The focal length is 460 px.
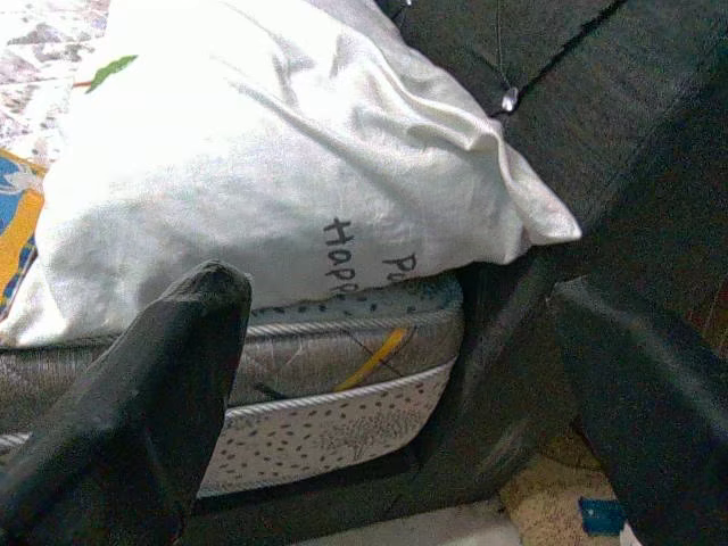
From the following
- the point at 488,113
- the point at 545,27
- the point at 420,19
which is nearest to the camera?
the point at 545,27

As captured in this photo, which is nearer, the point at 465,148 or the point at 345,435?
the point at 465,148

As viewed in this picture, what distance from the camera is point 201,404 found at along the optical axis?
0.246 feet

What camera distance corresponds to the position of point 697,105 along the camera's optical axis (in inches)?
9.91

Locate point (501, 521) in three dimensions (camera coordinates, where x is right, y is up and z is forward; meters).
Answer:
(0.217, -0.393, 0.724)

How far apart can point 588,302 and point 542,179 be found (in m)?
0.270

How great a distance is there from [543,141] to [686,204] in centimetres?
10.1

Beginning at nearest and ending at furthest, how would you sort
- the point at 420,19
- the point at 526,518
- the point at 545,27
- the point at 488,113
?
the point at 545,27 < the point at 488,113 < the point at 420,19 < the point at 526,518

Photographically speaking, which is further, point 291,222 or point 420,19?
point 420,19

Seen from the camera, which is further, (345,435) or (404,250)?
(345,435)

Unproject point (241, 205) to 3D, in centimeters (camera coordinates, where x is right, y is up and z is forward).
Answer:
(-7.2, 3.8, 28.1)

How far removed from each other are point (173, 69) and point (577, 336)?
31.6cm

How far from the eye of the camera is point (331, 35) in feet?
1.093

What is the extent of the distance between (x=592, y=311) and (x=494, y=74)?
0.350 meters

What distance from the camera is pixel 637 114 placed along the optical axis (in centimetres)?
27.1

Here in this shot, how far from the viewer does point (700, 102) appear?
0.251 metres

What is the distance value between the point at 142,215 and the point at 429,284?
23.2 centimetres

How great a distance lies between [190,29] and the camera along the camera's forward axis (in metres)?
0.341

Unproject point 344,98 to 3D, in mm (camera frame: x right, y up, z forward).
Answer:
(-11, 110, 300)

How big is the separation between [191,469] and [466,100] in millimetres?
329

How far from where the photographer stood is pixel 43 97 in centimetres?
52.7

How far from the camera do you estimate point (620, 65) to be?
0.278 meters

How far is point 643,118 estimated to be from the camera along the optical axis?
0.269 m
